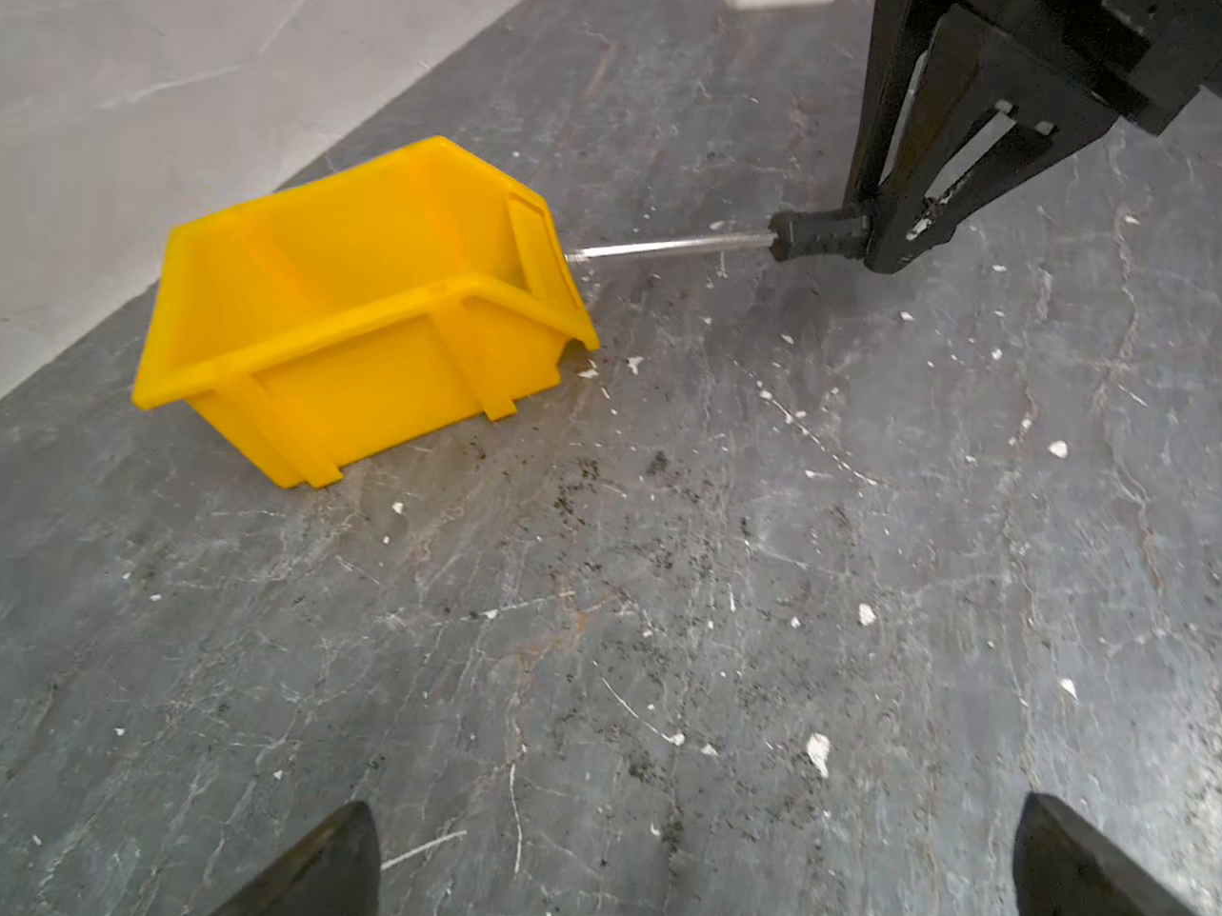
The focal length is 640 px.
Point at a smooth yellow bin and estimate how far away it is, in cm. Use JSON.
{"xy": [371, 328], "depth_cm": 26.5}
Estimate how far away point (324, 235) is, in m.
0.336
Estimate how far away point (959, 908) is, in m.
0.200
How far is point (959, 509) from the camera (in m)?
0.274
